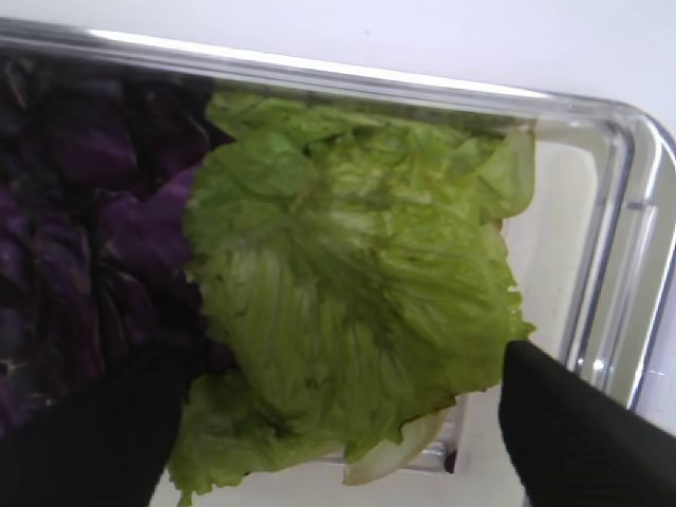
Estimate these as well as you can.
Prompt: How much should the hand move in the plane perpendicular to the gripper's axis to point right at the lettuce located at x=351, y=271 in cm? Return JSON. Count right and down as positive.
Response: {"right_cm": 0.3, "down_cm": -1.4}

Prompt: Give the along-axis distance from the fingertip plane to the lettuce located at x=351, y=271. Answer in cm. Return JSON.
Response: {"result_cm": 2.8}

